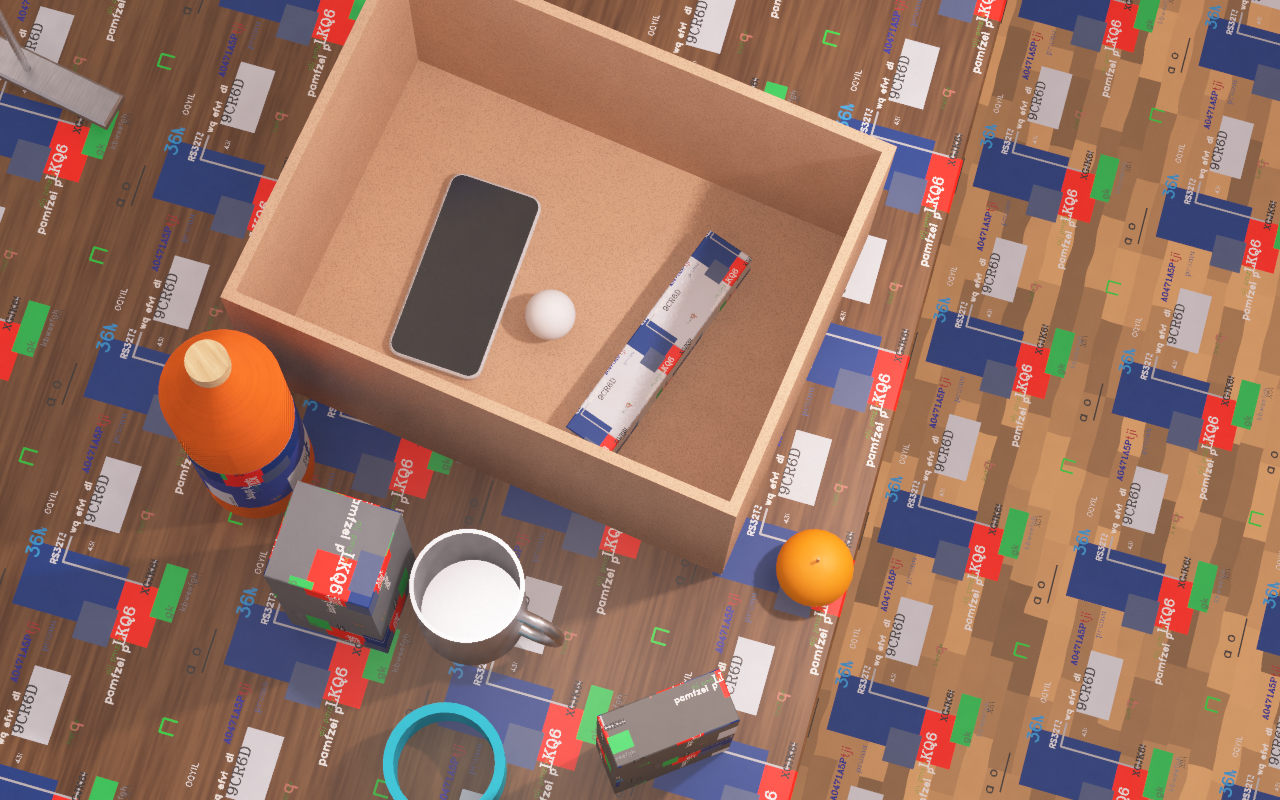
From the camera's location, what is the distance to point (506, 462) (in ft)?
6.958

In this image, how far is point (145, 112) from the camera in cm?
226.3

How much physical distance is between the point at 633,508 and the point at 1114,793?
0.978m

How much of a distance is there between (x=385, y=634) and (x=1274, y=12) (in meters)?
1.451

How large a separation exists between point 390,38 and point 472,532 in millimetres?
388

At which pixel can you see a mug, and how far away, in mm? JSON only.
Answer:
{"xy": [474, 599], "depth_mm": 2167}

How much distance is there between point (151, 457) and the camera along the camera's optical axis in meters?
2.193

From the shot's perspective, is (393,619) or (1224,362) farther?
(1224,362)

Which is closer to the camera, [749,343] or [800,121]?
[800,121]

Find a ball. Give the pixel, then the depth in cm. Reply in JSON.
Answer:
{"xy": [550, 314], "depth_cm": 218.5}

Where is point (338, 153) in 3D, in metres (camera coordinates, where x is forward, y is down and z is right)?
(2.135, -0.188, -0.230)

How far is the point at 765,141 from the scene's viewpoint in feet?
6.938

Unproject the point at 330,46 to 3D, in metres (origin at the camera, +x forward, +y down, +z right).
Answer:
(2.280, -0.288, -0.252)

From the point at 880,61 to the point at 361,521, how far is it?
0.616m

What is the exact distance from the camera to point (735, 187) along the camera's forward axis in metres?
2.242

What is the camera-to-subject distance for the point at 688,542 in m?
2.116

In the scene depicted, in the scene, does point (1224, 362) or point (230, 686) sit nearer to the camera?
point (230, 686)

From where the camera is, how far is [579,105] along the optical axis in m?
2.215

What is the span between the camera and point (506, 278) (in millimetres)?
2223
